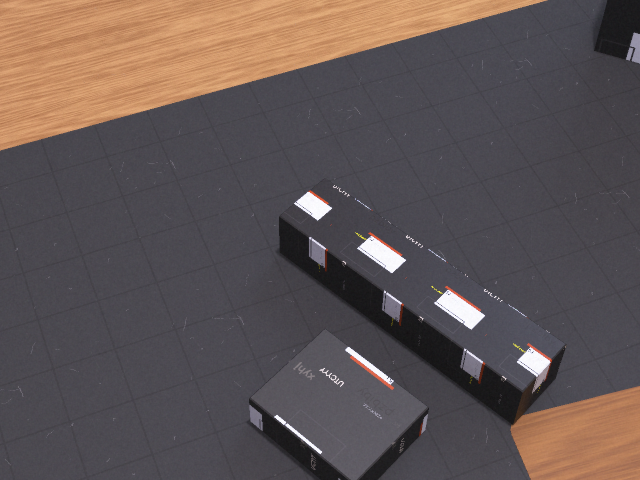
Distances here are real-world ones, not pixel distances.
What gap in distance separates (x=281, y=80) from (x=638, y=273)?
0.314 meters

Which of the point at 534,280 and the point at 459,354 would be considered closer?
the point at 459,354

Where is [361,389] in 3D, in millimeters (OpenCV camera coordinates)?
(26, 92, 723)

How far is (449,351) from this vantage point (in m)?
0.741

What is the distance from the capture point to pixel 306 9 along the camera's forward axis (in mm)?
2028

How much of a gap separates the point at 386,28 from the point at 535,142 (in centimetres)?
114.6

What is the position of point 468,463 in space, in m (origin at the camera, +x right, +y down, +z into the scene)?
(0.092, 0.138, 0.726)

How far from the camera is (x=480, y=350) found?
0.727 m

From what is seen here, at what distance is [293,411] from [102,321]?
15.8 cm

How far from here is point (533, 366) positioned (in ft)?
2.363

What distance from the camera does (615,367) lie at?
30.33 inches

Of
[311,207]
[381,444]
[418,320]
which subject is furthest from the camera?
[311,207]

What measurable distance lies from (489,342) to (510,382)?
30 mm

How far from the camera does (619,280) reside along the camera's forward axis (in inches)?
32.04

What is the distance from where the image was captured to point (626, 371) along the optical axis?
769mm

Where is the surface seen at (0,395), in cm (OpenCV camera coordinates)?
(-20.5, 10.0, 75.2)

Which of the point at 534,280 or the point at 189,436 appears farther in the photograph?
the point at 534,280

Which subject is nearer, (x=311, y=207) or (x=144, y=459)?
(x=144, y=459)

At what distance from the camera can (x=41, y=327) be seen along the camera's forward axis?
78.4cm

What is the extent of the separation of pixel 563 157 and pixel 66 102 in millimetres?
1173

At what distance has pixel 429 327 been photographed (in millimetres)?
741

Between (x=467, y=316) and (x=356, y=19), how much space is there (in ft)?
4.403

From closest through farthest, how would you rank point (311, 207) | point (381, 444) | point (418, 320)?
point (381, 444) < point (418, 320) < point (311, 207)
